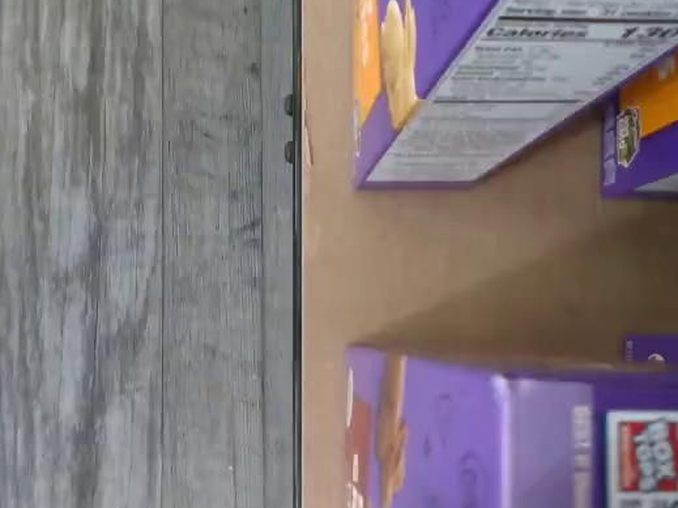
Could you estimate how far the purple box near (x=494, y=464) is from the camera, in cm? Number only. 11.5
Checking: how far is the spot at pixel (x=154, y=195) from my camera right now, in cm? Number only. 37.4
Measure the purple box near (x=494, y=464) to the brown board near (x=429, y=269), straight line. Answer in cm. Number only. 20.0
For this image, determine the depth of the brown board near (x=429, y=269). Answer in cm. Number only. 31.3
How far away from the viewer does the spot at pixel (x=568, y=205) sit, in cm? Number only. 31.9
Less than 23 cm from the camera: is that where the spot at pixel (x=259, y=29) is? no
